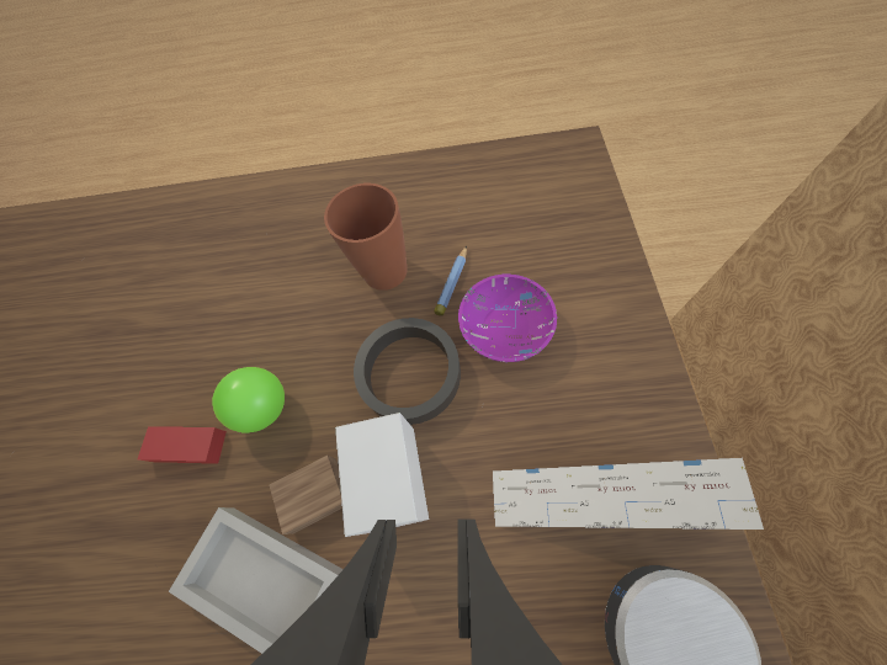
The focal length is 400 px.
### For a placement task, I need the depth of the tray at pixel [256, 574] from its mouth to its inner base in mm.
13 millimeters

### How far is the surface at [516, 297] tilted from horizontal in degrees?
37 degrees

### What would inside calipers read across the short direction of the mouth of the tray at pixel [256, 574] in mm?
47 millimeters

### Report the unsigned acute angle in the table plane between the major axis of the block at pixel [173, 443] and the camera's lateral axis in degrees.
2 degrees

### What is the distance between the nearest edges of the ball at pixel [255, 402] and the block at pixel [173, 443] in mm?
14 millimeters

